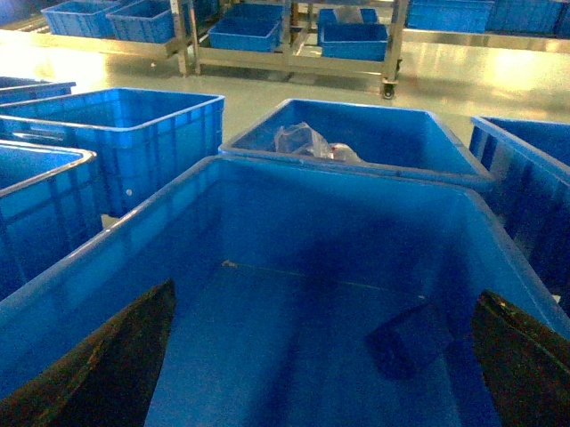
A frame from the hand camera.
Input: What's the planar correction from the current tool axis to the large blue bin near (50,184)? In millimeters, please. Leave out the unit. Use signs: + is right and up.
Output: -267, -91
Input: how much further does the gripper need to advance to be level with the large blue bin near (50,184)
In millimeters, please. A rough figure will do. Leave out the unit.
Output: 278
